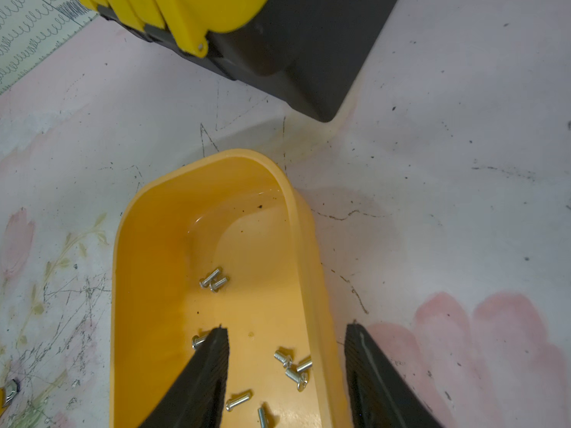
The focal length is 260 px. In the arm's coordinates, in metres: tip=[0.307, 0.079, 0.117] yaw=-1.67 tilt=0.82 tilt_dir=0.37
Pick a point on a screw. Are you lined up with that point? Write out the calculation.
Screw: pixel (240, 398)
Spot straight below the gripper: (318, 320)
Gap right in the picture ≈ -0.088 m
Gap up in the picture ≈ -0.072 m
Picture right, in the arm's axes = (cos(yaw), sin(yaw)) = (cos(-1.67), sin(-1.67)) = (-0.099, -0.995)
Picture up, in the arm's axes = (-sin(yaw), cos(yaw)) = (0.995, -0.099)
Move = gap right * picture right + gap up * picture up = -0.088 * (-0.099, -0.995) + (-0.072) * (0.995, -0.099) = (-0.063, 0.095) m
Target = tip + move = (0.307, 0.079) + (-0.063, 0.095) = (0.244, 0.174) m
Distance to move = sqrt((-0.063)^2 + 0.095^2) = 0.114 m
Lined up (within 0.02 m)? 0.114 >= 0.02, so no
